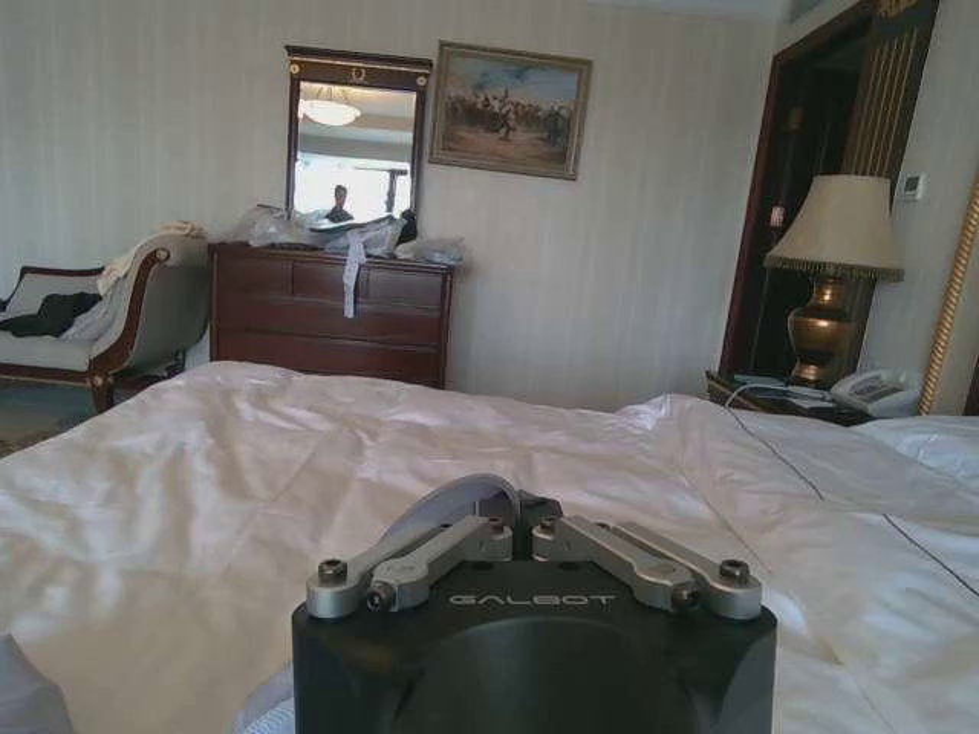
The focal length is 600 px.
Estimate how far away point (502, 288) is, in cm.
340.2
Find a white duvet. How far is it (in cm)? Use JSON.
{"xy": [169, 528], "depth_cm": 68.7}
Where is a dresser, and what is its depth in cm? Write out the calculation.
Pixel: (277, 309)
Opposite edges: (213, 301), (448, 327)
Span in pixels = sqrt((448 - 213)^2 + (327 - 301)^2) = 236 px
True span ≈ 114.9 cm
Depth = focal length * true span / span in pixels = 600 * 114.9 / 236 = 292.1 cm
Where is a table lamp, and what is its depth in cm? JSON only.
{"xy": [837, 240], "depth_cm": 194.8}
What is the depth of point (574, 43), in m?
3.153
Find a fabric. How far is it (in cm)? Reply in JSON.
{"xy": [58, 309], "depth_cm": 286.0}
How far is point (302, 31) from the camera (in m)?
3.112
